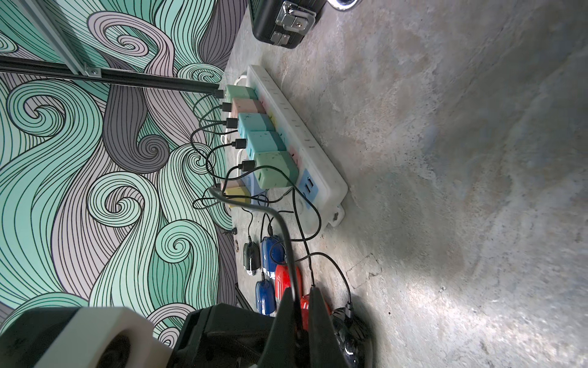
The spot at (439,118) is 0 millimetres above the floor.
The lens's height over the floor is 160 millimetres.
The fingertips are 114 millimetres off the floor.
